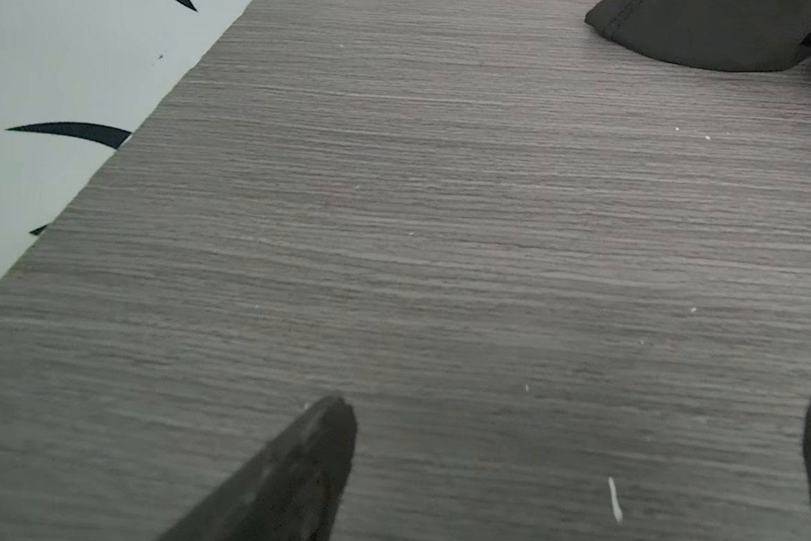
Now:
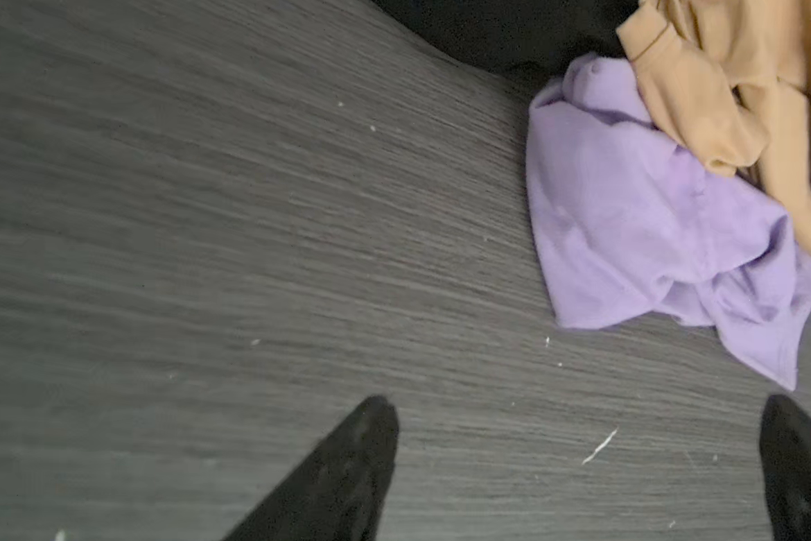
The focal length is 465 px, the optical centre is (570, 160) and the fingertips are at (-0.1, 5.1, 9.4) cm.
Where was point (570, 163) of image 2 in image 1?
out of view
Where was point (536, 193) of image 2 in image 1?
out of view
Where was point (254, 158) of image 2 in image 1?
[636, 177]
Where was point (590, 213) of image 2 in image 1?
out of view
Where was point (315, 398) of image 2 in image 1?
[767, 357]
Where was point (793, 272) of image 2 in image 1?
out of view
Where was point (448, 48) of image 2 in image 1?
[737, 62]
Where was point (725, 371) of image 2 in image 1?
out of view
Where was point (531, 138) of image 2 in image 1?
out of view
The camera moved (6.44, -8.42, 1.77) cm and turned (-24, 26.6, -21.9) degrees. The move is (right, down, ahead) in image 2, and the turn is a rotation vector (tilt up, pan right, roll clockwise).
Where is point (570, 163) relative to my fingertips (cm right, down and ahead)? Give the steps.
Match in image 1: out of view, so can't triangulate
Depth ~ 19.9 cm
Right of the camera = (x - centre x) * depth / focal length = (570 - 570) * 19.9 / 465 = 0.0 cm
Down from the camera = (y - centre y) * depth / focal length = (163 - 160) * 19.9 / 465 = 0.1 cm
From the fingertips = (right, down, depth) - fingertips = (0.0, 0.1, 19.9) - (-0.1, 5.1, 9.4) = (0.1, -5.0, 10.5) cm
Between the fingers? no
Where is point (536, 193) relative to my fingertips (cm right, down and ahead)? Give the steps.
Match in image 1: out of view, so can't triangulate
Depth ~ 21.6 cm
Right of the camera = (x - centre x) * depth / focal length = (536 - 570) * 21.6 / 465 = -1.6 cm
Down from the camera = (y - centre y) * depth / focal length = (193 - 160) * 21.6 / 465 = 1.5 cm
From the fingertips = (right, down, depth) - fingertips = (-1.6, 1.5, 21.6) - (-0.1, 5.1, 9.4) = (-1.5, -3.6, 12.2) cm
Between the fingers? no
